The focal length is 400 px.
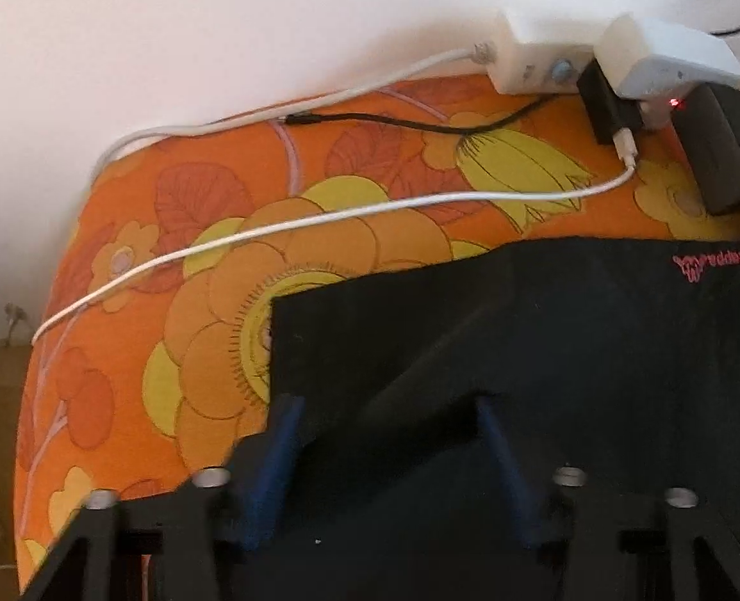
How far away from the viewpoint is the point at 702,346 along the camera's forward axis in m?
0.118

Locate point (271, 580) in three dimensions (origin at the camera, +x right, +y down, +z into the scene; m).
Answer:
(-0.039, 0.106, 0.118)

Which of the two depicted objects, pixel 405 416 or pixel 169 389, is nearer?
pixel 405 416

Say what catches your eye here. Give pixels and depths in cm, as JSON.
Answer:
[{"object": "small pink logo", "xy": [712, 265], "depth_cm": 12.7}, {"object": "orange flowered bed cover", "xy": [334, 233], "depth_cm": 17.9}, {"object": "white power strip", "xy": [533, 54], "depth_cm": 15.4}]

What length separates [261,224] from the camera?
19.1 cm

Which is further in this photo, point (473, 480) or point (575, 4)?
point (575, 4)

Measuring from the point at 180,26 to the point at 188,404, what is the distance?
0.214 m

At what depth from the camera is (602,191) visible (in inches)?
6.37

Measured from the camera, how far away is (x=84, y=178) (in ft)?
0.903

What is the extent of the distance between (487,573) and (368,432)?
68 mm

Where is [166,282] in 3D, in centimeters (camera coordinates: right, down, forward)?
(-10.8, -0.9, 18.8)

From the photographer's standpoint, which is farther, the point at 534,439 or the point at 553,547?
the point at 534,439

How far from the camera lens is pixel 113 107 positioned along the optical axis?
0.219m

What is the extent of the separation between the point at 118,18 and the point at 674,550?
0.326 meters

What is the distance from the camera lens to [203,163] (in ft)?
0.739

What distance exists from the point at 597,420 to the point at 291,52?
0.249 meters

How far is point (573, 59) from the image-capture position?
154mm

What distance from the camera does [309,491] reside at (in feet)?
0.426
